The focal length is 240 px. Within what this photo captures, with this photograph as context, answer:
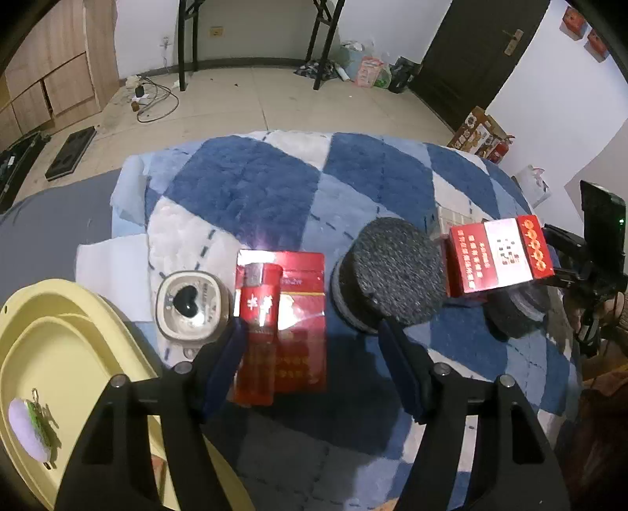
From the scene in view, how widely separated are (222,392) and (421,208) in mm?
231

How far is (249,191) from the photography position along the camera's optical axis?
18.6 centimetres

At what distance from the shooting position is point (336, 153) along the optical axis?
0.22m

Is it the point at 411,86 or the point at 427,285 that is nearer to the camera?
the point at 427,285

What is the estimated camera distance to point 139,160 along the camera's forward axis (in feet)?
0.48

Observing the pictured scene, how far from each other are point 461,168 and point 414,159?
95 millimetres

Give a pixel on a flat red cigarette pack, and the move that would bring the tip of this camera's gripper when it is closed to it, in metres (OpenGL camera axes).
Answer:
(304, 315), offset (-0.002, 0.004, -0.008)

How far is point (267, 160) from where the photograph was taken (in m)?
0.20

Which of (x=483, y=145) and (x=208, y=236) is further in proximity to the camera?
(x=483, y=145)

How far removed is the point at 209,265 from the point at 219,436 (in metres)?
0.12

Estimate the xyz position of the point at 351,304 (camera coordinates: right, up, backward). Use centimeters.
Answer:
(2.5, -2.5, -14.1)

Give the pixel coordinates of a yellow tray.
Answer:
(59, 315)

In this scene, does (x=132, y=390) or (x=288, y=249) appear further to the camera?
(x=288, y=249)

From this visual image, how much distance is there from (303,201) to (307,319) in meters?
0.10

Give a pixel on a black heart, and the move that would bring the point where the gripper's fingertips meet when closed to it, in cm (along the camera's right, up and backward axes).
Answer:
[192,311], offset (-6.3, 0.8, 1.2)

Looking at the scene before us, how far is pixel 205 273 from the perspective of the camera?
132 millimetres

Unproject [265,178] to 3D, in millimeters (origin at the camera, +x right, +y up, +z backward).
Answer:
(-37, 72, -194)

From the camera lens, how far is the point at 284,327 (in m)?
0.13

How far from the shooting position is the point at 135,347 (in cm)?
10.5

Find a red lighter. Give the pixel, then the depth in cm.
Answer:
(257, 326), 12.4 cm

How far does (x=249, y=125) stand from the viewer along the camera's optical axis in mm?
1019
